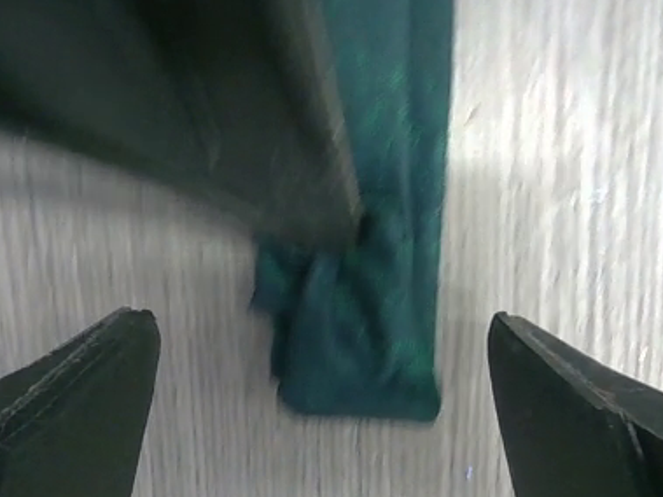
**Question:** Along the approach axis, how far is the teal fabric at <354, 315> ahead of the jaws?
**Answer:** Approximately 0.009 m

